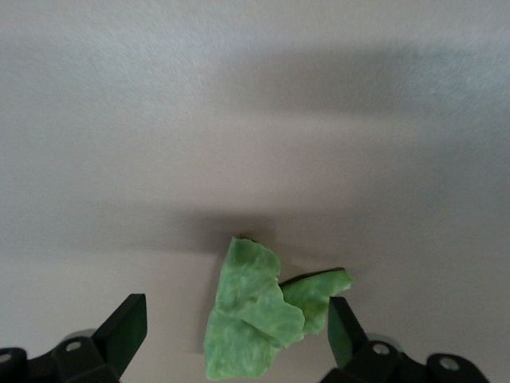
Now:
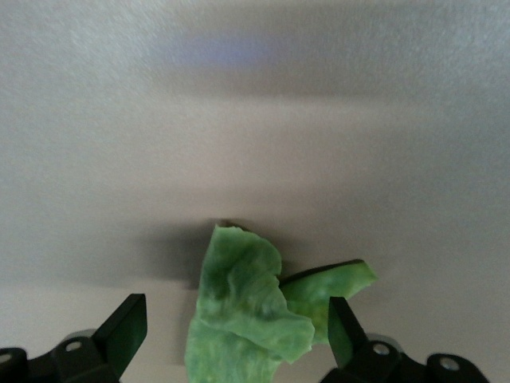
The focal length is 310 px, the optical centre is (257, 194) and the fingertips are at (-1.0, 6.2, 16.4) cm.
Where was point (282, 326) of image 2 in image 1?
[280, 315]
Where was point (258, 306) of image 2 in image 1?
[262, 298]
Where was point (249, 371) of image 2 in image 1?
[254, 353]
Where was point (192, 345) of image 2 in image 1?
[210, 331]
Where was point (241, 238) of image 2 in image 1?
[251, 247]
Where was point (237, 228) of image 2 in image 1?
[248, 240]
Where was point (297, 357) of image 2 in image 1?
[291, 342]
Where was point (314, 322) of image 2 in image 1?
[305, 314]
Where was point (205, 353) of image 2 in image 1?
[220, 339]
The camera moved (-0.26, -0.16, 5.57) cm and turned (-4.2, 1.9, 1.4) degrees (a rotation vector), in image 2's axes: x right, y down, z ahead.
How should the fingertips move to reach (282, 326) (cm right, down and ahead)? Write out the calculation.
In image 1: (280, 315)
Lens distortion: small
Without the rotation = (280, 315) rotated by (4.2, -1.9, -1.4) degrees = (272, 289)
Disparity in y = 289 − 326 = -37 px
Pixels from centre = 289 − 194 = 95 px
Depth = (focal length × move down − pixels from centre × move ahead) / disparity = (310 × (-0.16) − 95 × 5.57) / (-37) = (-49.6 − 529.15) / (-37) = -578.75 / (-37) = 15.6 cm
Right of the camera = (x − centre x) × depth / focal length = (282 − 257) × 15.6 / 310 = 1.3 cm
Down from the camera = (y − centre y) × depth / focal length = (326 − 194) × 15.6 / 310 = 6.6 cm
Offset = (right, down, depth) − fingertips = (1.3, 6.6, 15.6) − (-1.0, 6.2, 16.4) = (2.3, 0.4, -0.8) cm
Between the fingers? maybe
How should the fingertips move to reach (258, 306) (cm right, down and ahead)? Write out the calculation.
In image 1: (262, 298)
Lens distortion: small
Without the rotation = (262, 298) rotated by (4.2, -1.9, -1.4) degrees = (254, 273)
Disparity in y = 273 − 306 = -33 px
Pixels from centre = 273 − 194 = 79 px
Depth = (focal length × move down − pixels from centre × move ahead) / disparity = (310 × (-0.16) − 79 × 5.57) / (-33) = (-49.6 − 440.03) / (-33) = -489.63 / (-33) = 14.8 cm
Right of the camera = (x − centre x) × depth / focal length = (258 − 257) × 14.8 / 310 = 0.0 cm
Down from the camera = (y − centre y) × depth / focal length = (306 − 194) × 14.8 / 310 = 5.3 cm
Offset = (right, down, depth) − fingertips = (0.0, 5.3, 14.8) − (-1.0, 6.2, 16.4) = (1.0, -0.9, -1.6) cm
Between the fingers? maybe
